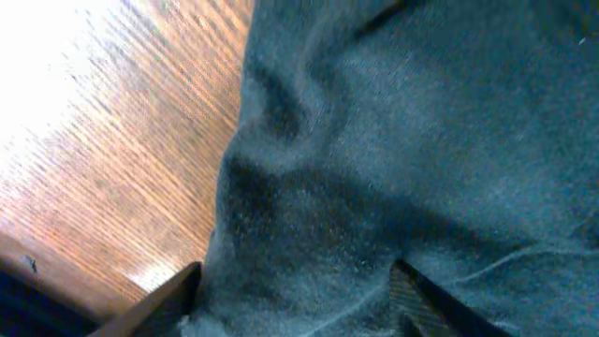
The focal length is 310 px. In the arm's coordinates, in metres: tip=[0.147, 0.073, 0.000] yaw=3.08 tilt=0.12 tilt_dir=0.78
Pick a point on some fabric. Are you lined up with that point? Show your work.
Fabric: pixel (413, 153)
Where the gripper would land: (297, 276)
Gap right in the picture ≈ 0.030 m
Gap up in the picture ≈ 0.040 m
Picture right, in the arm's axes = (cos(yaw), sin(yaw)) = (cos(3.08), sin(3.08)) = (-0.998, 0.062)
Picture up, in the arm's axes = (-sin(yaw), cos(yaw)) = (-0.062, -0.998)
Move = gap right × picture right + gap up × picture up = 0.030 × (-0.998, 0.062) + 0.040 × (-0.062, -0.998) = (-0.032, -0.038) m
New position = tip + move = (0.147, 0.073) + (-0.032, -0.038) = (0.115, 0.035) m
Distance to move = √((-0.032)² + (-0.038)²) = 0.050 m
Lined up (within 0.02 m)? 0.050 ≥ 0.02, so no
